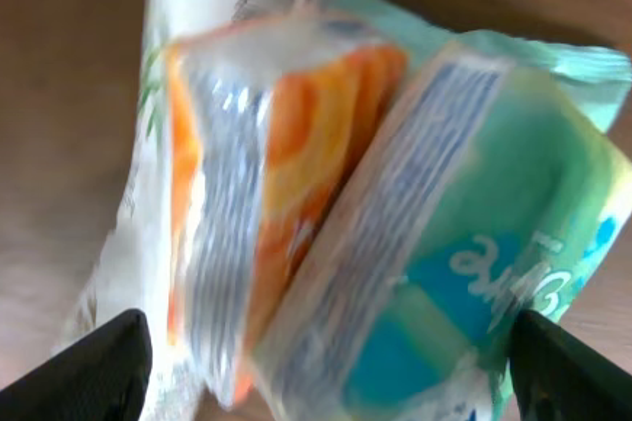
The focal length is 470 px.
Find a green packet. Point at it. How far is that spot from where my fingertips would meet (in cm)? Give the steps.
Where the fingertips would meet: at (323, 337), depth ~ 9.5 cm
Green packet: at (592, 71), depth ~ 13.5 cm
Ahead = object depth - fingertip depth = 13.5 - 9.5 = 4.0 cm
Right of the fingertips ~ 7.7 cm
Down from the fingertips ~ -6.1 cm
Straight-line distance = sqrt(ahead**2 + right**2 + down**2) = sqrt(4.0**2 + 7.7**2 + (-6.1)**2) = 10.6 cm
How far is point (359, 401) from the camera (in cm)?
8.7
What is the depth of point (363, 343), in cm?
8.8
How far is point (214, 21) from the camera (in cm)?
12.5
